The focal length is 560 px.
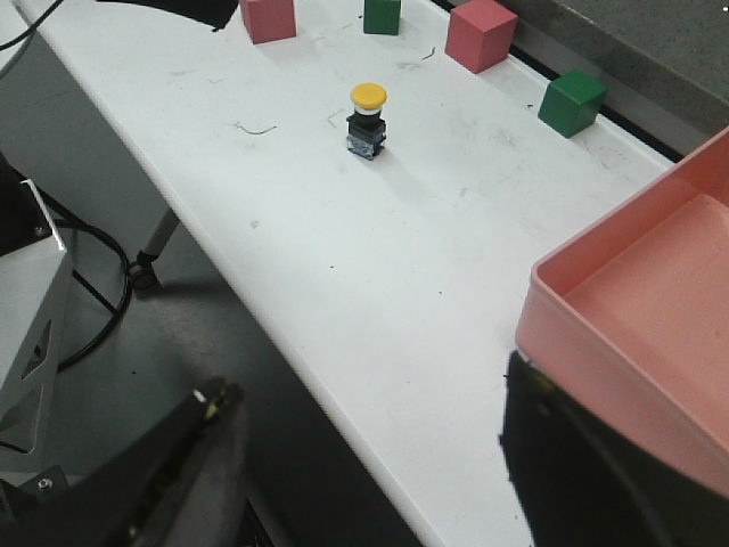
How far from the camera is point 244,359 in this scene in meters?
1.304

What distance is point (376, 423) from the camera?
449 millimetres

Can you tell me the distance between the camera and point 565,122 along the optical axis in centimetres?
64.4

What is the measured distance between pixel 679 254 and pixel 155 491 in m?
0.584

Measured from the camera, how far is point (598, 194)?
60.4cm

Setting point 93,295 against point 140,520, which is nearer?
point 140,520

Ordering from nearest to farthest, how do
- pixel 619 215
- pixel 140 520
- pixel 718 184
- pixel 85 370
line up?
pixel 140 520 → pixel 619 215 → pixel 718 184 → pixel 85 370

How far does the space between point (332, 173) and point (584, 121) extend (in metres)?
0.299

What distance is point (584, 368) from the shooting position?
1.396ft

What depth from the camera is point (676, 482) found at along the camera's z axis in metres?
0.072

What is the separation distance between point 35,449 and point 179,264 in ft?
2.921

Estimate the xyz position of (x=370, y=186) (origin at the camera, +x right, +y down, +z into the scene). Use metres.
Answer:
(0.010, -0.080, 0.604)

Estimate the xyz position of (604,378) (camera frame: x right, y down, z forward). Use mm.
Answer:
(177, 87, 412)

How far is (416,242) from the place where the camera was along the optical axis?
56.1 cm

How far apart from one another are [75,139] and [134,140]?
1.290m

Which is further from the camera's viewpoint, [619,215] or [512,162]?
[512,162]

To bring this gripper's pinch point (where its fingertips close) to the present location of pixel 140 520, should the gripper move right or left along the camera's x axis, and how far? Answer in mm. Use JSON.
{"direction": "left", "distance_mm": 30}

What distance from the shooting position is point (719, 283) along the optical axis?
0.531m

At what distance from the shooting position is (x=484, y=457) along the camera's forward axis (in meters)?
0.437

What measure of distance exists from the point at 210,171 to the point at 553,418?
565 mm

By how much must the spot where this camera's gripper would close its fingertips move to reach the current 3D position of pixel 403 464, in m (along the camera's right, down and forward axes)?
(0.030, 0.124, 0.314)

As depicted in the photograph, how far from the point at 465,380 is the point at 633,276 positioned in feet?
0.653

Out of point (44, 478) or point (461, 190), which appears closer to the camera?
point (44, 478)

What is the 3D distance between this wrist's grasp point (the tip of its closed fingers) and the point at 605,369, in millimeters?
339

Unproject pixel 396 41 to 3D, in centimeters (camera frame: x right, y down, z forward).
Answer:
(4.9, -29.5, 76.2)

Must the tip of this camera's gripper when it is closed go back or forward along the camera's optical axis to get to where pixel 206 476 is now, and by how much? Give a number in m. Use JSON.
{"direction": "back", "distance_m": 0.023}

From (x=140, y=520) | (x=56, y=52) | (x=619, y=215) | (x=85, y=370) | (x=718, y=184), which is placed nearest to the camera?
(x=140, y=520)
